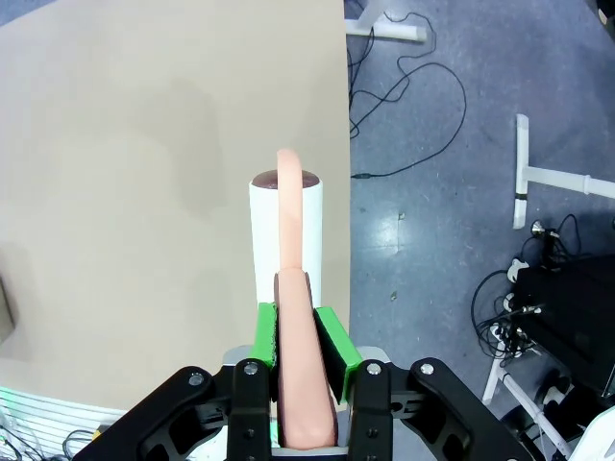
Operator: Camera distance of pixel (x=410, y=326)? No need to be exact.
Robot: The depth is 54 inches.
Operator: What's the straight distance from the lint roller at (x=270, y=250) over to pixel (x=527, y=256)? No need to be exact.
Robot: Looks like 61 inches.
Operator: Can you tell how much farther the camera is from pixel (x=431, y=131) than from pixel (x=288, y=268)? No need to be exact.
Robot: Just about 41 inches.
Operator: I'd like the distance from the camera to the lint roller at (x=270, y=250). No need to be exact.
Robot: Roughly 7 inches from the viewpoint.
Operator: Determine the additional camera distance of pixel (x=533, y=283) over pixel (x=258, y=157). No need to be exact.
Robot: 32 inches.
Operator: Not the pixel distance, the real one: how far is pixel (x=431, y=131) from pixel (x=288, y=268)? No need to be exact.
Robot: Around 48 inches.
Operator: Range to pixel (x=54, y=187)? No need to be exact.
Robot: About 14 inches.
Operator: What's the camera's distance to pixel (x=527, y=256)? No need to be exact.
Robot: 53 inches, roughly.
